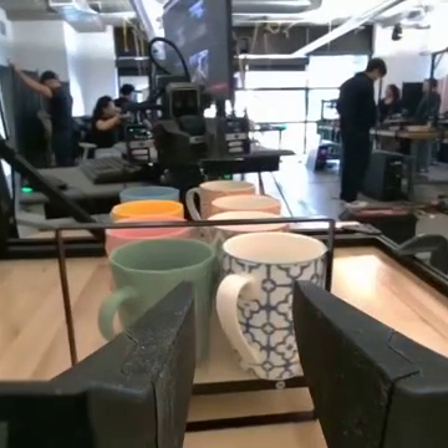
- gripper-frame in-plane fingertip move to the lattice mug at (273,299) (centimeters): right: 3.7, down: 10.4
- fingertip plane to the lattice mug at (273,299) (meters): 0.171
